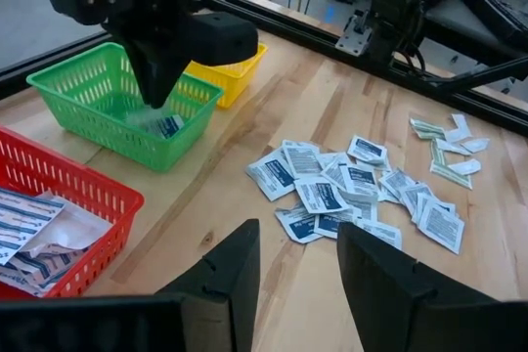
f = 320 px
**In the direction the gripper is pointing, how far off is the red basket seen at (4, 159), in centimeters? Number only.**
14.7

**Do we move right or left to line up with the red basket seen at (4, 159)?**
left

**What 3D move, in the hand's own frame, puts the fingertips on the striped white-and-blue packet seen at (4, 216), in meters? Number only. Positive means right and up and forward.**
(-0.200, -0.045, 0.101)

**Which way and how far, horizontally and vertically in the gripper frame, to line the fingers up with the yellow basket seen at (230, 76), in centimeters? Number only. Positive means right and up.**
(-6.3, 4.1)

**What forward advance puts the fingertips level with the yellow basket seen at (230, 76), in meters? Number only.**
0.297

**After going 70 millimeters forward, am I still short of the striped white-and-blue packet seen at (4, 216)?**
Yes

